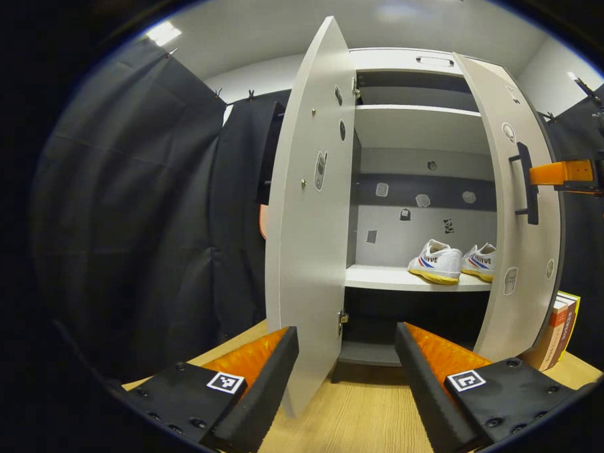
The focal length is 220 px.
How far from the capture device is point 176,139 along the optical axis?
764 millimetres

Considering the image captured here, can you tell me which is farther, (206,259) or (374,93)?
(206,259)

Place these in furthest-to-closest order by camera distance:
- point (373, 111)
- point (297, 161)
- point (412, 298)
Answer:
point (412, 298) → point (373, 111) → point (297, 161)

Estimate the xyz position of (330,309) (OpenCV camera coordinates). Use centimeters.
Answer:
(4.1, 14.9, 31.4)

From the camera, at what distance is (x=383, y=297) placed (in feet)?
2.03

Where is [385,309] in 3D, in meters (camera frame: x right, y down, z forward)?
(0.265, 0.313, 0.613)

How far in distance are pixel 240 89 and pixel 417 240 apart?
1581 millimetres

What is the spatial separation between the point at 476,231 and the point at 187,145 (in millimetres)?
1231

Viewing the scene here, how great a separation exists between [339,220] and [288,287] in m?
0.19

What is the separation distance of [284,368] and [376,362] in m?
0.42

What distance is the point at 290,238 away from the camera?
0.624 ft

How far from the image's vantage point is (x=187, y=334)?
75.0cm

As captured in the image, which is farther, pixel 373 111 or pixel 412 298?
pixel 412 298

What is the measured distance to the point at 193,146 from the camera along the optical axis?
34.15 inches

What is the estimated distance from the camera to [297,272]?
205 millimetres

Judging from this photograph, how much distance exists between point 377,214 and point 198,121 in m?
1.00

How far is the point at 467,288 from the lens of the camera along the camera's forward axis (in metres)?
0.31

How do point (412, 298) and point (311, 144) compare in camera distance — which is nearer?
point (311, 144)

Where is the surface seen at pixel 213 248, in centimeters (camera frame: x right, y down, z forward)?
(-41.9, 11.3, 94.1)

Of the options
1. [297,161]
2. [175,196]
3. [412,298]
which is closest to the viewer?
[297,161]

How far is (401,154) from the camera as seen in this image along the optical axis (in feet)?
1.99

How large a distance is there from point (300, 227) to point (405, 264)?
1.758 ft

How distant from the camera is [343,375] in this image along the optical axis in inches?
17.48
